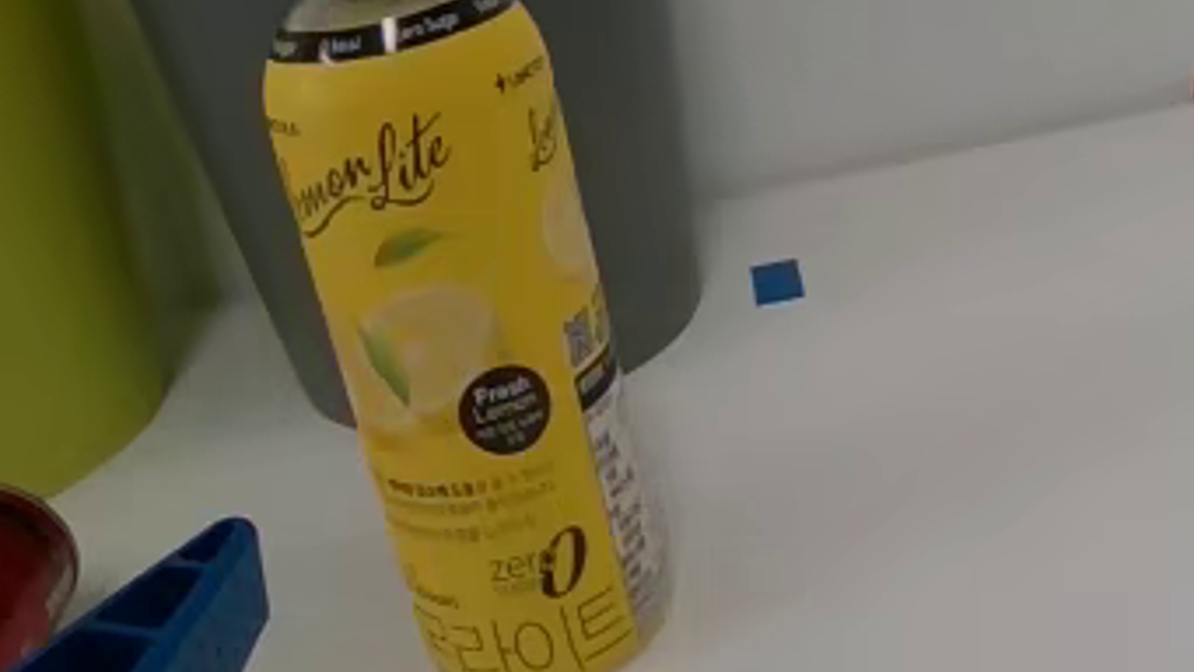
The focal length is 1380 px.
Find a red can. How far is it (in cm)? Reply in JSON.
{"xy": [5, 575], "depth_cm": 35.8}
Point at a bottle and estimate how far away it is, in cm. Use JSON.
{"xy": [425, 155], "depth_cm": 28.4}
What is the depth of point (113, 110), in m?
0.579
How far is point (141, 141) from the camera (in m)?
0.589
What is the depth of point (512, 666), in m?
0.327
